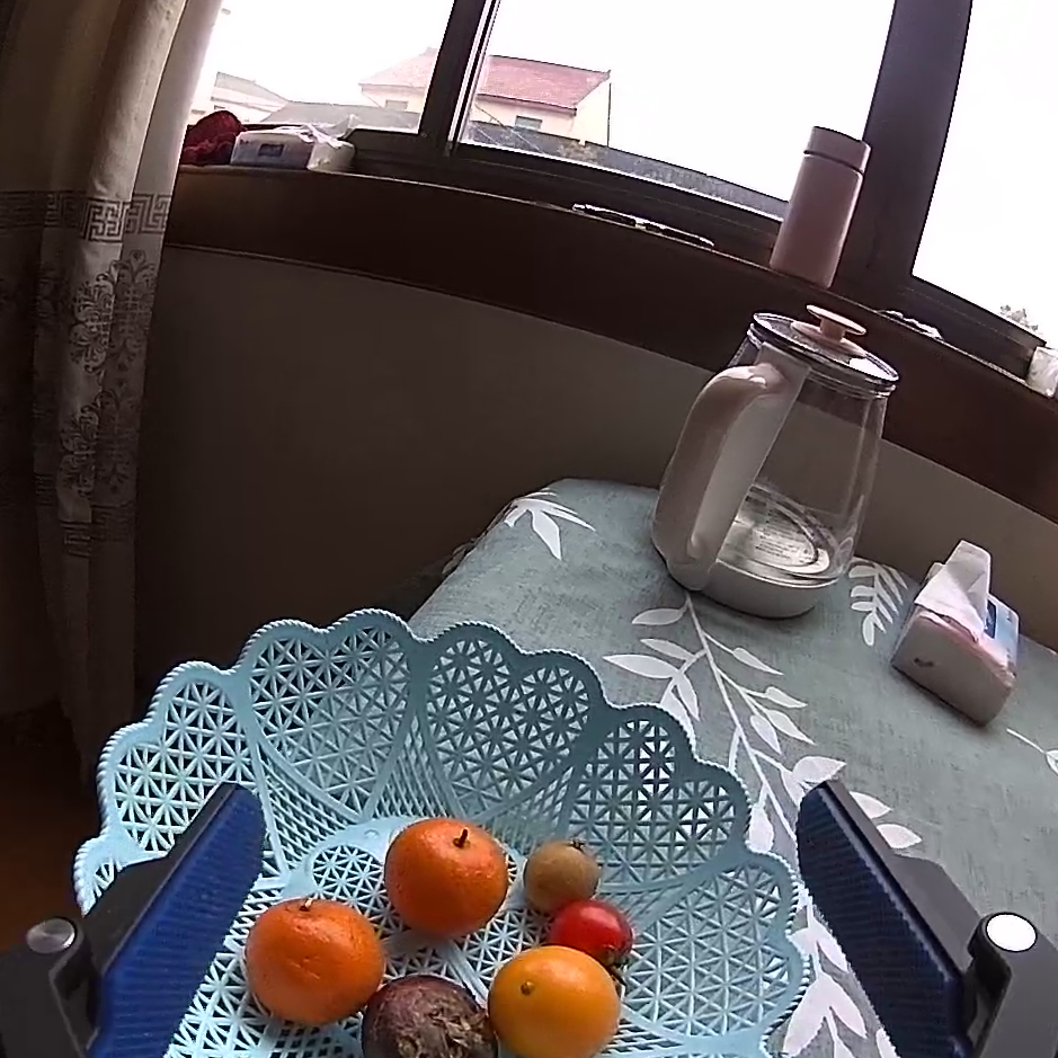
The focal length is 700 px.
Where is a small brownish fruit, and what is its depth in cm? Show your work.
Pixel: (560, 871)
Opposite edges: (524, 889), (594, 858)
Size in pixels = sqrt((594 - 524)**2 + (889 - 858)**2) = 77 px
Actual size ~ 2.7 cm
Depth = focal length * actual size / size in pixels = 700 * 2.7 / 77 = 24.5 cm
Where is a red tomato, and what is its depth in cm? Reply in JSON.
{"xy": [590, 926], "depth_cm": 20.8}
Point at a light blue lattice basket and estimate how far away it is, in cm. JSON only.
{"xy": [359, 728], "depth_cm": 25.9}
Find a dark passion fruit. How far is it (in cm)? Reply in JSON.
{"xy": [428, 1038], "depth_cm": 15.3}
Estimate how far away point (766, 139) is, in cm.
64.4
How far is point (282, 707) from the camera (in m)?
0.238
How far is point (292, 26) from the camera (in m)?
0.701
